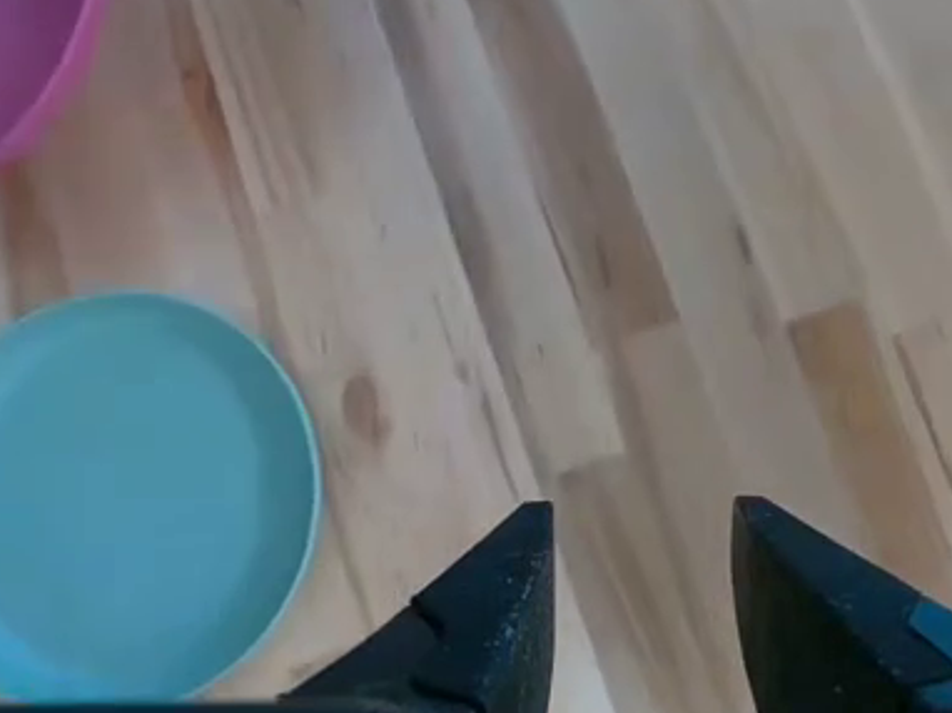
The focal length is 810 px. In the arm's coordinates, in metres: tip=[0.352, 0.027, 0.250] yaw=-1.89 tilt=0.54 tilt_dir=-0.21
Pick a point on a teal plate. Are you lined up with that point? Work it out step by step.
Teal plate: pixel (105, 494)
Where the gripper would land: (628, 539)
Error right in the picture ≈ -0.241 m
Error up in the picture ≈ 0.019 m
Picture right, in the arm's axes = (cos(yaw), sin(yaw)) = (cos(-1.89), sin(-1.89)) = (-0.314, -0.949)
Picture up, in the arm's axes = (-sin(yaw), cos(yaw)) = (0.949, -0.314)
Move = error right × picture right + error up × picture up = -0.241 × (-0.314, -0.949) + 0.019 × (0.949, -0.314) = (0.094, 0.223) m
Target = tip + move = (0.352, 0.027) + (0.094, 0.223) = (0.446, 0.250) m
Distance to move = √(0.094² + 0.223²) = 0.242 m
Lined up (within 0.02 m)? 0.242 ≥ 0.02, so no
